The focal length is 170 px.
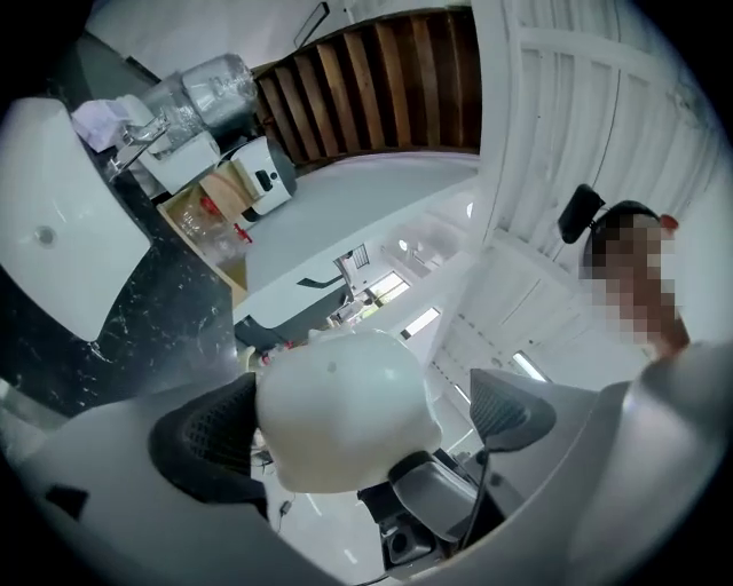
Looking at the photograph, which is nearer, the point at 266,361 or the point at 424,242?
the point at 266,361

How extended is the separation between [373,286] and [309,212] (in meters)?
6.812

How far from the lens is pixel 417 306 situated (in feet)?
5.138

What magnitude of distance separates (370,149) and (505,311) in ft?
8.307

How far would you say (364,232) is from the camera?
975 millimetres

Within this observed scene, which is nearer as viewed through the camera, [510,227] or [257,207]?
[257,207]

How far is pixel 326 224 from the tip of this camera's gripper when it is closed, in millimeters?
1093

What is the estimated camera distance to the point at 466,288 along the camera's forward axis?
2.179 metres

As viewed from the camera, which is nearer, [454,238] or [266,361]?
[266,361]

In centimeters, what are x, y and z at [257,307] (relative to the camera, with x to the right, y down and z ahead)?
(-60.3, 8.8, 87.6)

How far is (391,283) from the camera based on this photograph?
7995mm

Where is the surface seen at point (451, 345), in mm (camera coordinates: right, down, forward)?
(2117, 1318, 3906)

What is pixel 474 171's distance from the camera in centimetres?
122.7

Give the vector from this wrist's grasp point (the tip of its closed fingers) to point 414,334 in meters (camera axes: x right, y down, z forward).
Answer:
(1.972, 1.716, 6.716)

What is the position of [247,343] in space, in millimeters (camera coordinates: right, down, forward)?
(-962, 431, 1235)

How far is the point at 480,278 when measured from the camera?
2.074 metres

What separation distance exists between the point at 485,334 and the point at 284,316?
2923 millimetres

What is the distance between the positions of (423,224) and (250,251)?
5700 mm

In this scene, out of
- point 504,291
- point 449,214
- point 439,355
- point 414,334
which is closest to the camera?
point 504,291

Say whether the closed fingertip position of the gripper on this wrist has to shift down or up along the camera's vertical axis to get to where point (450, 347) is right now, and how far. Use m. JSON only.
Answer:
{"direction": "down", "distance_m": 1.361}

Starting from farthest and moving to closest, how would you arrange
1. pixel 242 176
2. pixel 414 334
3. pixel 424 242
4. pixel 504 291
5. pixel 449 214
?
pixel 414 334, pixel 424 242, pixel 449 214, pixel 504 291, pixel 242 176

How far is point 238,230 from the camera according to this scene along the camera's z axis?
91.6 cm

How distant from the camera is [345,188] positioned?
54.88 inches

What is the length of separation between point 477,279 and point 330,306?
6.196 ft

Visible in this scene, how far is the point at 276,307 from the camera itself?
1.233 meters

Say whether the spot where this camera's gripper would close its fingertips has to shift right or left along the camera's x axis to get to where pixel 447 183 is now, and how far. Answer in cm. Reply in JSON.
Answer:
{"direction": "right", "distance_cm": 61.3}

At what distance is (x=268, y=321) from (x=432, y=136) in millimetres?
2124
